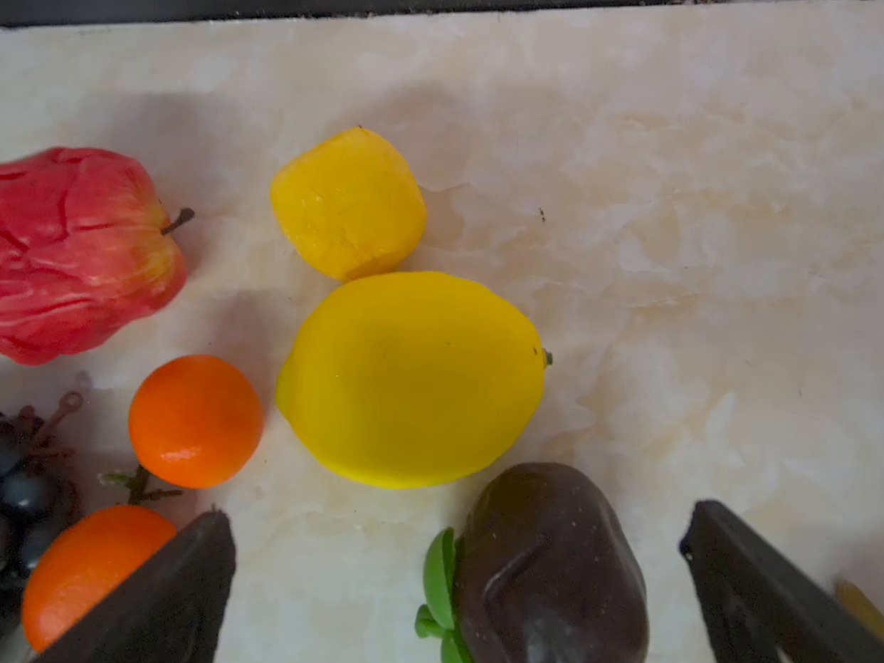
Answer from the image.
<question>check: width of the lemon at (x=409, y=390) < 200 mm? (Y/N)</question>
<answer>Y</answer>
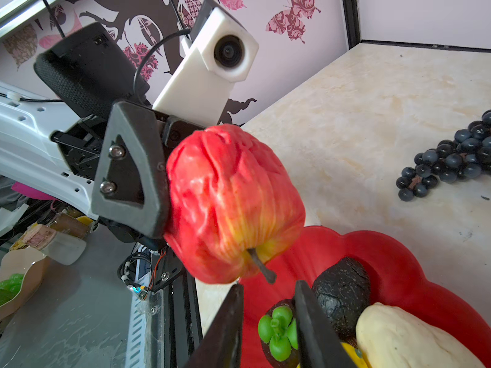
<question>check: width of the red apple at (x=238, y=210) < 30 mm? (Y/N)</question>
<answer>N</answer>
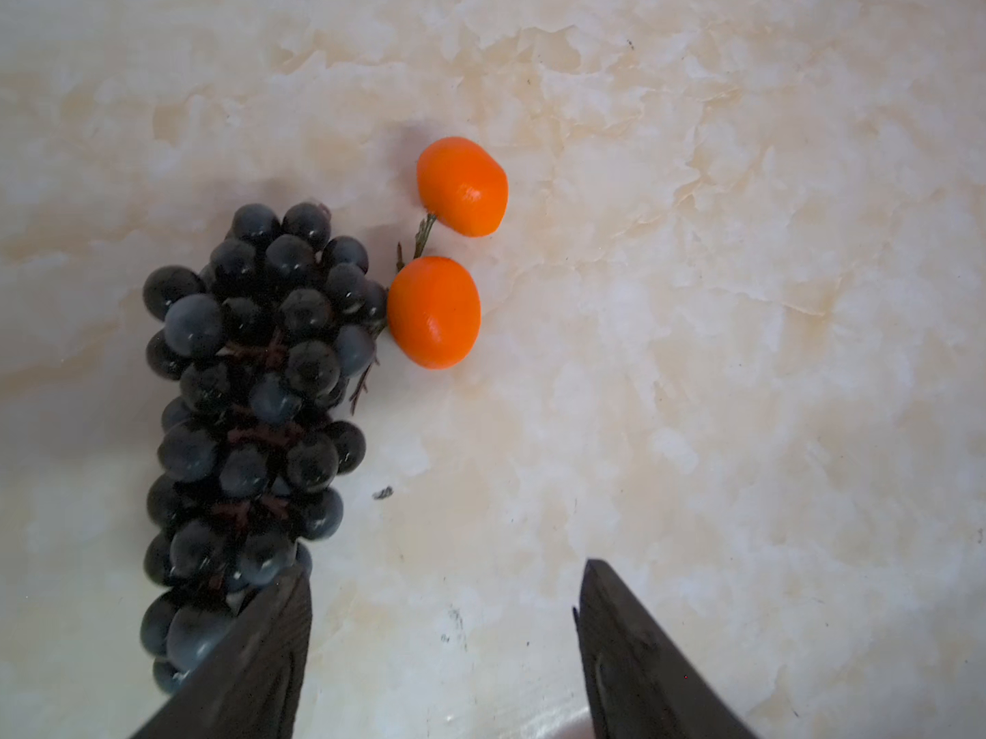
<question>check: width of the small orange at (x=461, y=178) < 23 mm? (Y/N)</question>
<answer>N</answer>
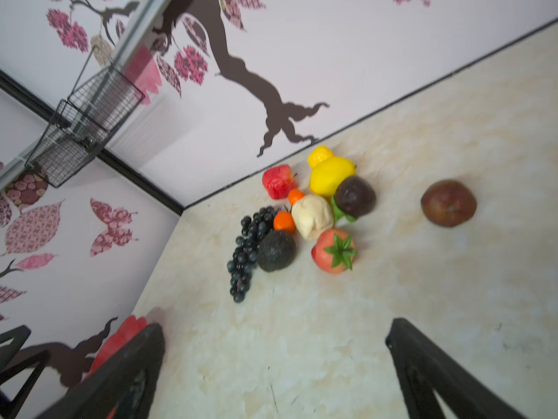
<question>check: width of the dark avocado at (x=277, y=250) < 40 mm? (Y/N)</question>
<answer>N</answer>
